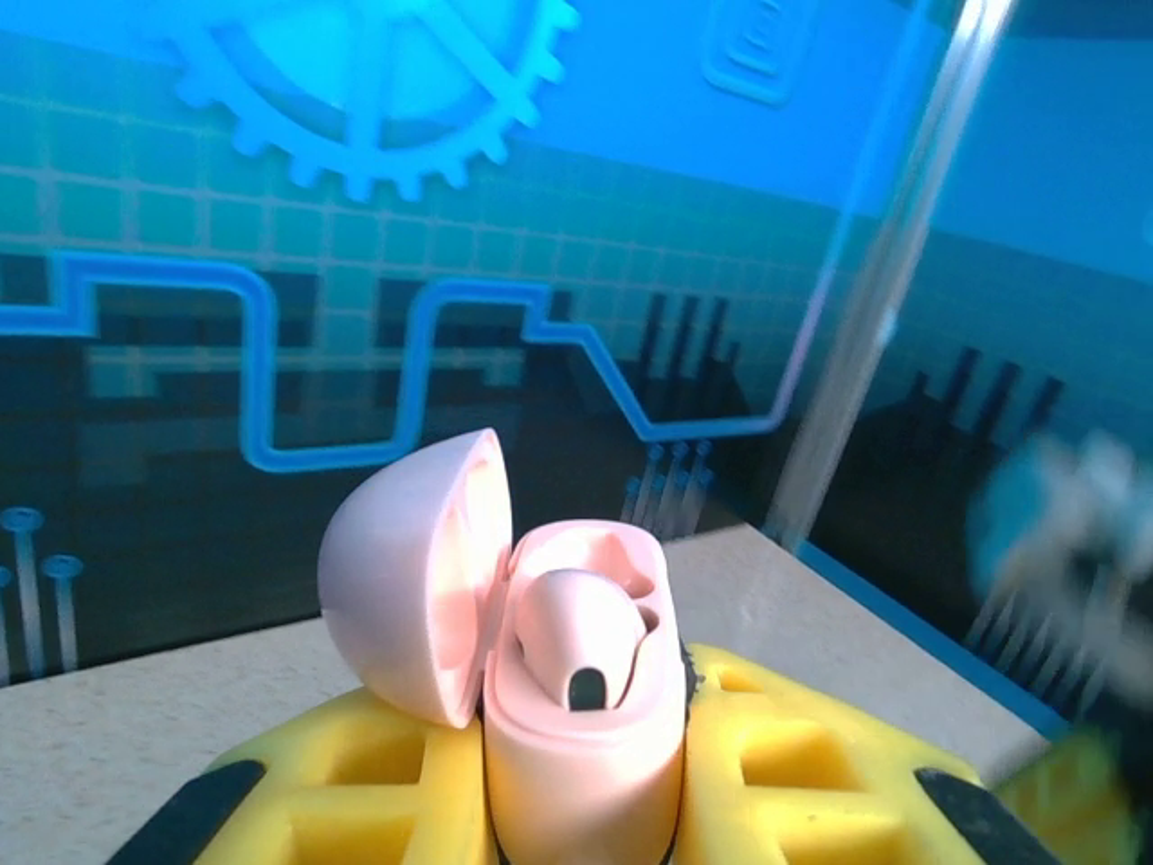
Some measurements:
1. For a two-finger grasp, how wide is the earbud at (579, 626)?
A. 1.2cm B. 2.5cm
A. 1.2cm
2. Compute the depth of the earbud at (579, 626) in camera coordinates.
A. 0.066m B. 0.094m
A. 0.066m
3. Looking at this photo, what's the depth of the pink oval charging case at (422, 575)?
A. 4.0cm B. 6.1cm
B. 6.1cm
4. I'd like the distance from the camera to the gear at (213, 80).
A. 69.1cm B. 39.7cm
B. 39.7cm
